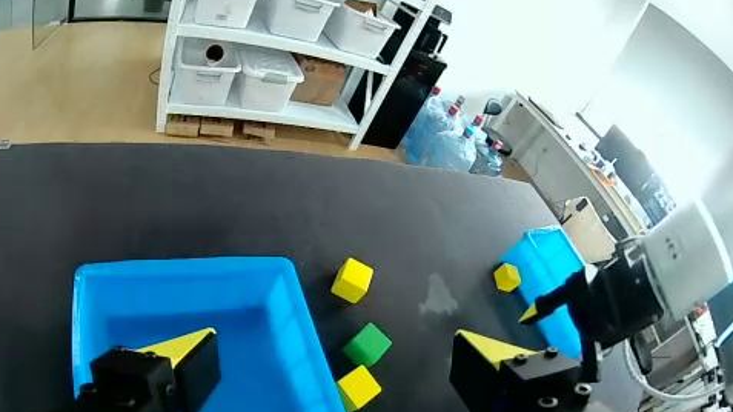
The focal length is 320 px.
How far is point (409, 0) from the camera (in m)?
1.24
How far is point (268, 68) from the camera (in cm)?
136.1
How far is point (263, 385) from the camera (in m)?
0.24
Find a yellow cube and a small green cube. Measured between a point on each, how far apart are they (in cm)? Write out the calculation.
Yellow cube: at (352, 283), depth ≈ 31.7 cm
Small green cube: at (369, 345), depth ≈ 27.8 cm
Offset in the image plane ≈ 5.3 cm
Depth offset = 31.7 - 27.8 = 3.9 cm
Straight-line distance = √(offset in the image plane² + depth offset²) = √(5.3² + 3.9²) = 6.6 cm
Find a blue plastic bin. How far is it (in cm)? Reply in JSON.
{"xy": [537, 260], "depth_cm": 43.1}
